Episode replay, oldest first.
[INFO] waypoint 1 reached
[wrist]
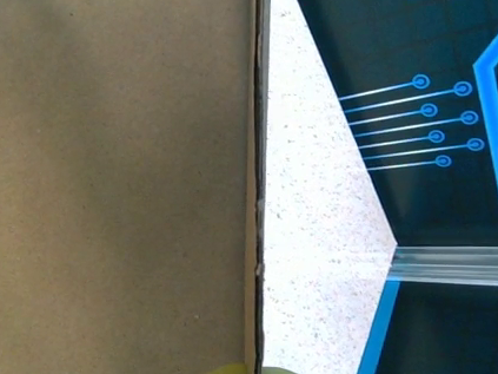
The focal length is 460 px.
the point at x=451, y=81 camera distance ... 488 mm
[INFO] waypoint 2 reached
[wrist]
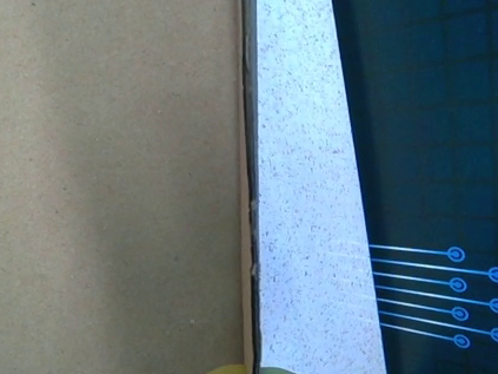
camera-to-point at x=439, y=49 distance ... 413 mm
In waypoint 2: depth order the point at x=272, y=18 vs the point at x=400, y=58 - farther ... the point at x=400, y=58
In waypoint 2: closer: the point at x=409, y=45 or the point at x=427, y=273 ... the point at x=409, y=45
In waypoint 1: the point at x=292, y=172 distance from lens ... 444 mm
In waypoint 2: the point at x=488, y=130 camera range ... 411 mm
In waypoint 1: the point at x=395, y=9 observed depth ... 464 mm
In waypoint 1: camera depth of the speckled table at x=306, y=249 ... 456 mm
